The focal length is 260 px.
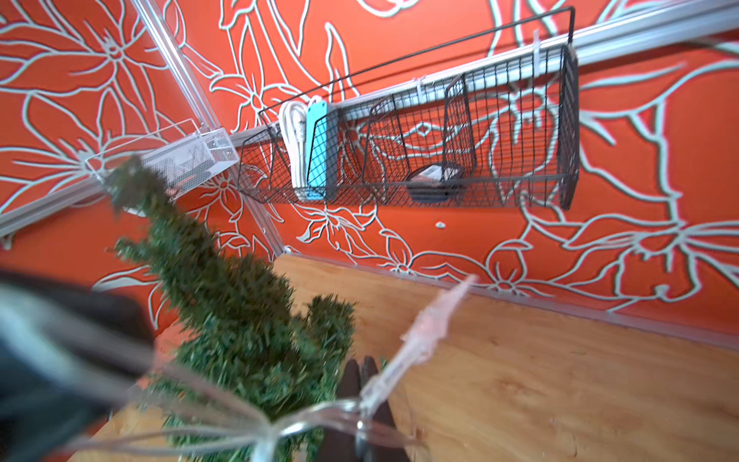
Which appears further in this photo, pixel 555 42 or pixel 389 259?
pixel 389 259

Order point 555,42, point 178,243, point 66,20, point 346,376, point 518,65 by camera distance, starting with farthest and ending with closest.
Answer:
1. point 66,20
2. point 518,65
3. point 555,42
4. point 178,243
5. point 346,376

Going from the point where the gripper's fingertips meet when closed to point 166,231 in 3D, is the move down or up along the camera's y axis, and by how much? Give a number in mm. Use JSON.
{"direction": "up", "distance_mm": 47}

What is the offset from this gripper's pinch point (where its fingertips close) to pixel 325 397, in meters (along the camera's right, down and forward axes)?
(-0.035, 0.104, 0.154)

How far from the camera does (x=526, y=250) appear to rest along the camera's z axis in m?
0.48

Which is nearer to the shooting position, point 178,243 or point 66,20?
point 178,243

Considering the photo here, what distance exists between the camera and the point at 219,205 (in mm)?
807

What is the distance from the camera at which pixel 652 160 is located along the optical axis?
0.33m

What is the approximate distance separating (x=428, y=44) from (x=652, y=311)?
1.730 ft

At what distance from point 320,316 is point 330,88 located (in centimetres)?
40.4

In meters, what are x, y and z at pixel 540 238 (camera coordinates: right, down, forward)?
(0.313, 0.022, 0.451)

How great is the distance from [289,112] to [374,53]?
177 mm

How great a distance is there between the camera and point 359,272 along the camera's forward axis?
0.72m

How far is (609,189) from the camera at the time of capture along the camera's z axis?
363 millimetres

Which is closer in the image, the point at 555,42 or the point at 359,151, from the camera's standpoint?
the point at 555,42

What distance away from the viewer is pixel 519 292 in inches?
20.78

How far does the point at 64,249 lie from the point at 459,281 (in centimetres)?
87.0

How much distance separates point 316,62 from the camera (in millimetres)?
489

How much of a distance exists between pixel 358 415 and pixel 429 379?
0.43 m

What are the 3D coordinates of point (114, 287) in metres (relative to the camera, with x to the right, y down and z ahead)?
(-0.596, 0.141, 0.623)

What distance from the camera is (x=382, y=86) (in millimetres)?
447

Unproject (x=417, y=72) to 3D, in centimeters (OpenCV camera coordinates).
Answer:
(8.7, -22.4, 40.6)

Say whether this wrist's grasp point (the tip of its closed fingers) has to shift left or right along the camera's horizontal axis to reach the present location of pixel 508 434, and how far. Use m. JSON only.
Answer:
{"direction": "right", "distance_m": 0.199}

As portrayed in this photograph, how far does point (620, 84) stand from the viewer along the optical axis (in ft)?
1.00

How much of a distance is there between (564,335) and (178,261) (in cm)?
54.6

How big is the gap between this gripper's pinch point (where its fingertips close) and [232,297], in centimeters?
16.9

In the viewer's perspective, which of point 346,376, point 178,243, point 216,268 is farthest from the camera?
point 216,268
